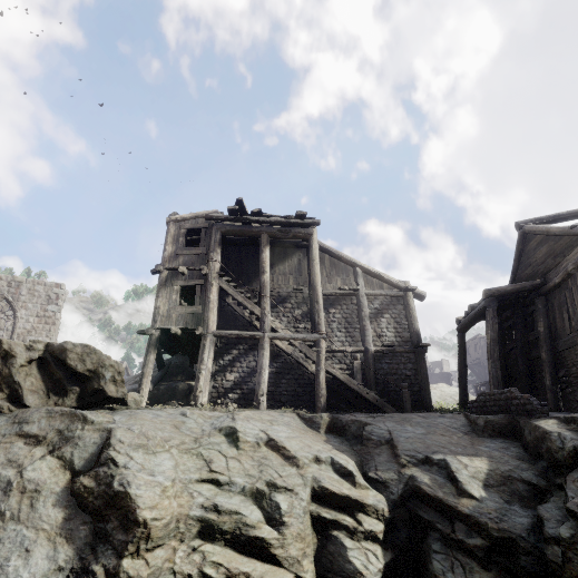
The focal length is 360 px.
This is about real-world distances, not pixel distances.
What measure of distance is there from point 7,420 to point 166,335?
735 centimetres

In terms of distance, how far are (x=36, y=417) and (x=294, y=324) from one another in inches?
437

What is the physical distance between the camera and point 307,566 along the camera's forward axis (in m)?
7.82

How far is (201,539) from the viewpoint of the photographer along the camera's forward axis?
7.27 meters

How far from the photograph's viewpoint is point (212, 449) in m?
8.89

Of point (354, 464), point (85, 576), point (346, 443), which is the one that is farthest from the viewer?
point (346, 443)

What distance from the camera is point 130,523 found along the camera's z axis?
6510mm

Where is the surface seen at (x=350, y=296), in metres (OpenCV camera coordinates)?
(3.03, 0.45, 18.11)

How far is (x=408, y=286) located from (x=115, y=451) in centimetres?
1460

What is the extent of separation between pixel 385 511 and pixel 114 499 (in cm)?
651

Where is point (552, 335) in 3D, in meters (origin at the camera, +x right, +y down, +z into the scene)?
(10.55, 1.93, 14.79)

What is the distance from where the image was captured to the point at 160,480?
724 cm

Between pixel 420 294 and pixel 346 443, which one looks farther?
pixel 420 294

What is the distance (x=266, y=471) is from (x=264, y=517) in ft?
3.28

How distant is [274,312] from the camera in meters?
17.4

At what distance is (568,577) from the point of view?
6.23 metres

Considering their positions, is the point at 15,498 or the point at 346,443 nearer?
the point at 15,498

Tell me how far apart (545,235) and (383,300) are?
7022 mm

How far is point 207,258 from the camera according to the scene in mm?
16038

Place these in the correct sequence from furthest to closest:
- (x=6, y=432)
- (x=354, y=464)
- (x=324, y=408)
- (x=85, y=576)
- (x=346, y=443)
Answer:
1. (x=324, y=408)
2. (x=346, y=443)
3. (x=354, y=464)
4. (x=6, y=432)
5. (x=85, y=576)

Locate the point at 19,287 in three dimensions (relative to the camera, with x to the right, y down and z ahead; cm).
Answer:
(-1698, -3, 2160)

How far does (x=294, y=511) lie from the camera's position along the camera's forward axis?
8.11 metres

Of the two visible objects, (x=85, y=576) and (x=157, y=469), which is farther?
(x=157, y=469)
